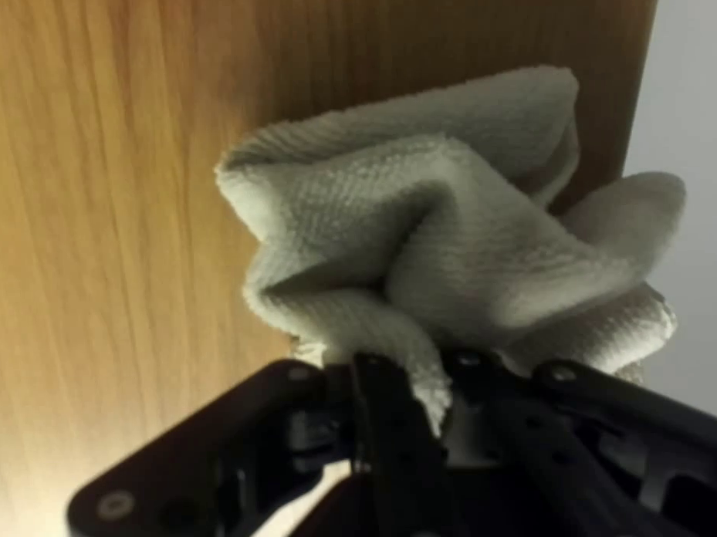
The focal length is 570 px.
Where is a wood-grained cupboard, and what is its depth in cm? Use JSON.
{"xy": [18, 214], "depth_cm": 16.7}
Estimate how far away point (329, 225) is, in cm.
13.5
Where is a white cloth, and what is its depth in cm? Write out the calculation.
Pixel: (450, 228)
Edges: (249, 305), (685, 197)
Size in the image = √((685 − 249)² + (305 − 197)²) = 449 px
True size ≈ 11.3 cm
Distance = focal length × true size / size in the image = 570 × 11.3 / 449 = 14.3 cm
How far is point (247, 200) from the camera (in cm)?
13.6
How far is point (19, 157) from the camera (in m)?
0.16
